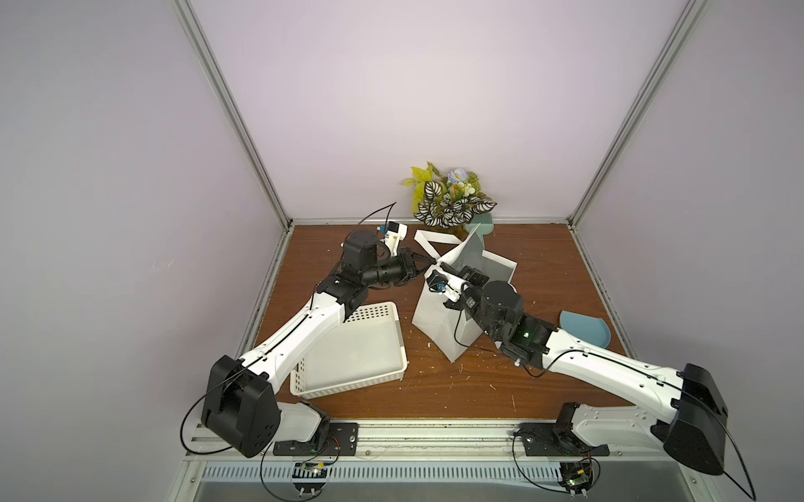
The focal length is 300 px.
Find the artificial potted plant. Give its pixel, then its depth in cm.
(451, 201), 94.7 cm
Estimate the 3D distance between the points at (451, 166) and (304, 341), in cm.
79.9
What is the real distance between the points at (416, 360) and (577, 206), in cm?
86.7
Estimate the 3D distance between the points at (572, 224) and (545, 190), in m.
0.218
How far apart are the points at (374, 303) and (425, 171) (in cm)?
49.0
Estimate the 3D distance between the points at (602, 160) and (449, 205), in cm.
57.1
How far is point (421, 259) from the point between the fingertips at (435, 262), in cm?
3.7
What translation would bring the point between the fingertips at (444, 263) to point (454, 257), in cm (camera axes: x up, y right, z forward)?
1.2, 3.3, 5.2
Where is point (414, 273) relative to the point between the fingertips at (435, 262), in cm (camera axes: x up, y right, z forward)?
-2.3, -5.0, -5.5
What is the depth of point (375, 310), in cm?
91.9
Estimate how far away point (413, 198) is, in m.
1.048
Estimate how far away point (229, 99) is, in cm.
86.7
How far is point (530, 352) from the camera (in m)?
0.526
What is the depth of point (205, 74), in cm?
80.8
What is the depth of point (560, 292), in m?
1.026
